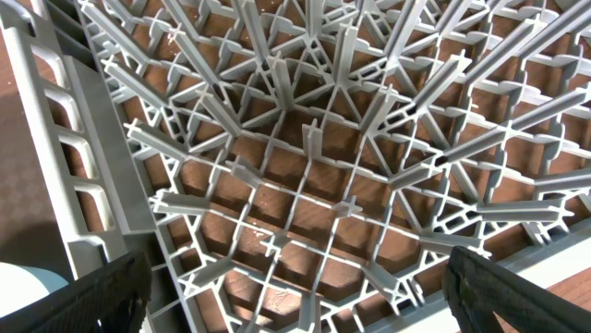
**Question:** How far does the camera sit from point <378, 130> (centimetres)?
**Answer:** 26.2 cm

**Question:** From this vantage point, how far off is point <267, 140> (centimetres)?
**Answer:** 26.4 cm

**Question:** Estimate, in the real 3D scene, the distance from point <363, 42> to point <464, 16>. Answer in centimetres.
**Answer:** 10.4 cm

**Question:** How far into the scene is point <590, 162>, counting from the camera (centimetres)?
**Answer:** 25.1 cm

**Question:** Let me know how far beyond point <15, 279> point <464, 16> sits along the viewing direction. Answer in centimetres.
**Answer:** 5.7 cm

